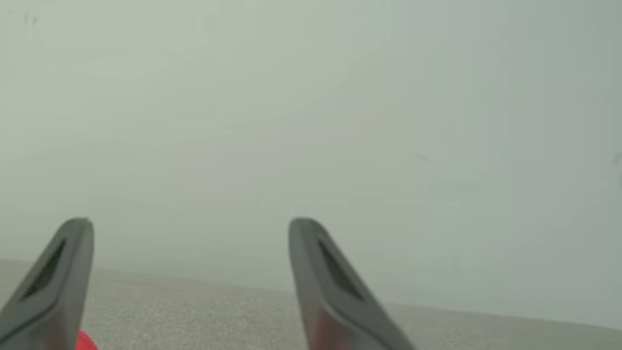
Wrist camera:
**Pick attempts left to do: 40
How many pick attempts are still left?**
40 pick attempts

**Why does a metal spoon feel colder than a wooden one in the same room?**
Metal conducts heat away from your hand faster than wood does.

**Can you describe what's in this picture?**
Two grey gripper fingers point toward a plain pale wall above a speckled grey-brown surface, with a bit of something red at the lower left.

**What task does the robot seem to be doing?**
Unclear, perhaps reaching for something

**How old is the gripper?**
Can't tell from the photo

**Out of the surface at (129, 279) and the pale wall at (247, 46), which one is the farther away?**
the pale wall at (247, 46)

